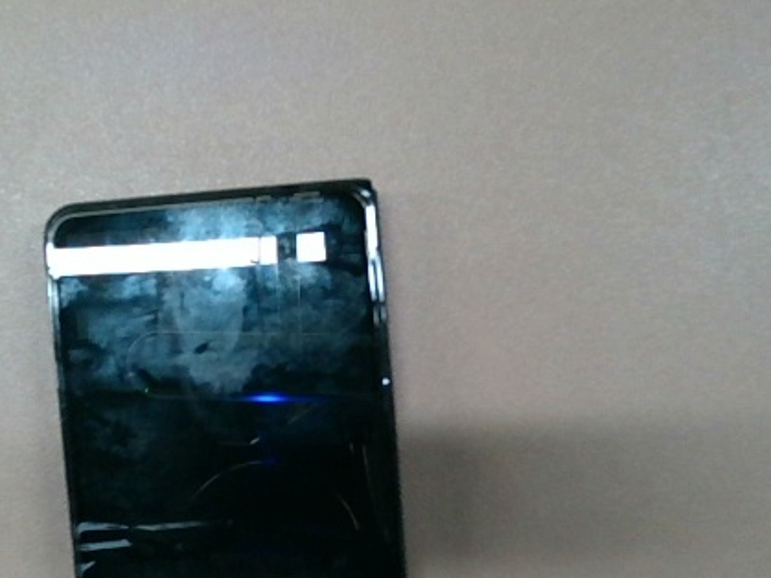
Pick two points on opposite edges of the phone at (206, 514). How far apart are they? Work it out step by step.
Actual span ≈ 7.1 cm
Edge pixels: (71, 526), (401, 498)
Span in pixels = sqrt((401 - 71)^2 + (526 - 498)^2) = 331 px
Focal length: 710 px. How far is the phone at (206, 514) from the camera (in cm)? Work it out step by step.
Distance = focal length * actual span / span in pixels = 710 * 7.1 / 331 = 15.2 cm
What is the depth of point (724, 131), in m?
0.162
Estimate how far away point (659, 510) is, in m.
0.165
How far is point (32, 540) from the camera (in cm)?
16.6
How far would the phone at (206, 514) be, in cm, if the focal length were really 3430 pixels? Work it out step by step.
Distance = focal length * actual span / span in pixels = 3430 * 7.1 / 331 = 73.6 cm
